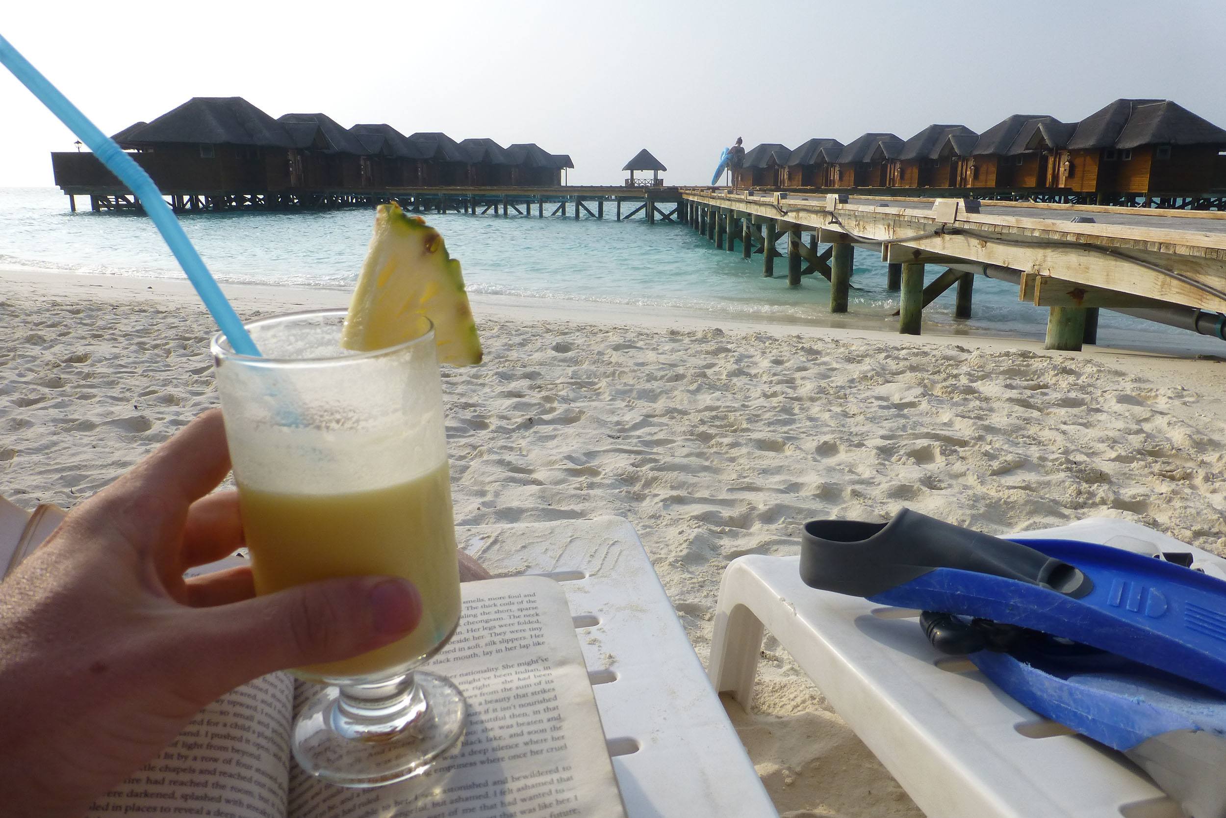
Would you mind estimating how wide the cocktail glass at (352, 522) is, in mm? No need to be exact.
I'd estimate 61 millimeters.
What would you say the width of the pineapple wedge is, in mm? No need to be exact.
About 37 millimeters across.
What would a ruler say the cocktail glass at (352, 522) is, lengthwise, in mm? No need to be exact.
144 millimeters or so.
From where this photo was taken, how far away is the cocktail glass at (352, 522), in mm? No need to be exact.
283 millimeters or so.
